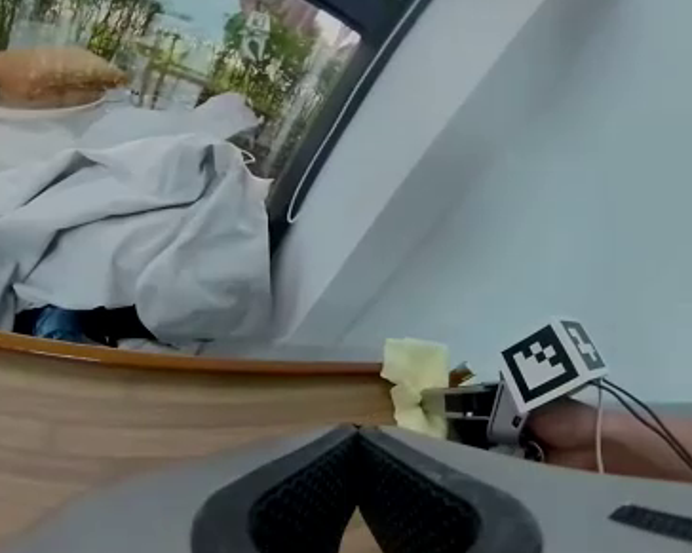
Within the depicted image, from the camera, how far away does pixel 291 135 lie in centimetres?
68.8

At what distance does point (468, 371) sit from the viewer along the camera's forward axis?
36.8cm

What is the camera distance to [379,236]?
40.8 cm

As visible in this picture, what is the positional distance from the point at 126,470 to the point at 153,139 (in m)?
0.548

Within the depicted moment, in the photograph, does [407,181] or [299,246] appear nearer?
[407,181]

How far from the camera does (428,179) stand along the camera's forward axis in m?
0.362

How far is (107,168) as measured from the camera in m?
0.403

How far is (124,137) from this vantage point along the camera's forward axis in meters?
0.544

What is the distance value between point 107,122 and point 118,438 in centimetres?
74.7

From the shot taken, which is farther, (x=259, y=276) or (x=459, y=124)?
(x=259, y=276)

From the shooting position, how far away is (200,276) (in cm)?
35.9

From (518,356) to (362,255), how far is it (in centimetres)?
25.7

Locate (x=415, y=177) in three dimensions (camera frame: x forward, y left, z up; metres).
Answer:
(0.352, -0.088, 0.127)

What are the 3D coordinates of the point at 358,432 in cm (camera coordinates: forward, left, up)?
(9.7, -0.4, -5.7)

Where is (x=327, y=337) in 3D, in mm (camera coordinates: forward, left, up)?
(558, 36, -120)

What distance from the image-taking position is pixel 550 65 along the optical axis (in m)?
0.282

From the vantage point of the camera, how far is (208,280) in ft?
1.197

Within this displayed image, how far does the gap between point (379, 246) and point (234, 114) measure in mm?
568

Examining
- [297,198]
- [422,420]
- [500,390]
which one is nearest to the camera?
[500,390]

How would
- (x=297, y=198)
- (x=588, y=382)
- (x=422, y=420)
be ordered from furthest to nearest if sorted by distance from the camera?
(x=297, y=198)
(x=422, y=420)
(x=588, y=382)

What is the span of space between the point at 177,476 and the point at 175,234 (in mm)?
393

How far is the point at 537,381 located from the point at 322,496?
210 mm

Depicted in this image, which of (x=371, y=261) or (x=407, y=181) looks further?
(x=371, y=261)
